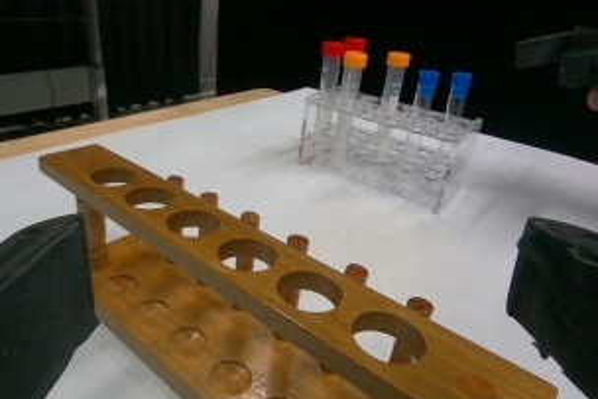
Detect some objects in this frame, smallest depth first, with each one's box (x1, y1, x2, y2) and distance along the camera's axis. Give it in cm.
- test tube with blue cap: [411, 69, 441, 130], 36.1 cm
- test tube with blue cap: [445, 71, 472, 130], 37.3 cm
- test tube with blue cap: [332, 51, 368, 167], 39.4 cm
- clear plastic tube rack: [299, 92, 482, 212], 39.8 cm
- test tube with blue cap: [317, 41, 346, 130], 40.4 cm
- test tube with blue cap: [376, 51, 411, 161], 41.7 cm
- test tube with red cap: [344, 35, 368, 53], 43.7 cm

